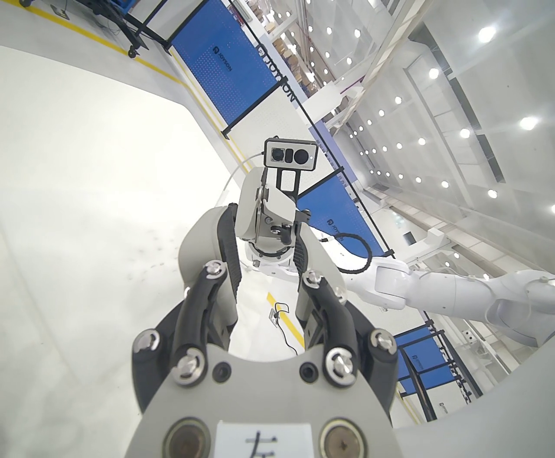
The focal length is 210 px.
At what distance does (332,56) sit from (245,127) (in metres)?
5.008

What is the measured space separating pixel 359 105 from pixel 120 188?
26.349 feet

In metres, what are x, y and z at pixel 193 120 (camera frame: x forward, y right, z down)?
(0.667, -0.249, -0.358)

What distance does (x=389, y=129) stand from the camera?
6183 millimetres

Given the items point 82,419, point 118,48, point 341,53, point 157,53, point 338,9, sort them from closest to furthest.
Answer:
point 82,419
point 118,48
point 157,53
point 338,9
point 341,53

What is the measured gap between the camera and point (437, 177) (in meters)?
5.871

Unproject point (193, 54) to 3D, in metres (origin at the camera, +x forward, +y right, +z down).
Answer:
(2.772, -1.074, -2.453)

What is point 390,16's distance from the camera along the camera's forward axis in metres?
3.885

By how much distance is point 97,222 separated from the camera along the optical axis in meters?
0.251

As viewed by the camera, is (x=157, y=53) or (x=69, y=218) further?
(x=157, y=53)

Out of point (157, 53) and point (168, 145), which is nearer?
point (168, 145)

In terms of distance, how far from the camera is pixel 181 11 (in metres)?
2.496

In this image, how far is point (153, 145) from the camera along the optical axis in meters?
0.422

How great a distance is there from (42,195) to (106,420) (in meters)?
0.237

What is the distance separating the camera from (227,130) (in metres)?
3.033

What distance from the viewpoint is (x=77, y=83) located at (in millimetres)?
315

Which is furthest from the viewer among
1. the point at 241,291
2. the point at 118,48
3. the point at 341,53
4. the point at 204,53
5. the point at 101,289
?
the point at 341,53

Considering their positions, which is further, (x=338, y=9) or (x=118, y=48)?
(x=338, y=9)

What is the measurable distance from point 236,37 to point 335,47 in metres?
4.387

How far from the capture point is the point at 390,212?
6.686 m

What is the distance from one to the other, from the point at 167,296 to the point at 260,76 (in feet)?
10.674

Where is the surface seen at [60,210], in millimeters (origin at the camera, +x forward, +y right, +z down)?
(219, -236, -22)

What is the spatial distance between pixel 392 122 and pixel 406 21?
2.909 meters
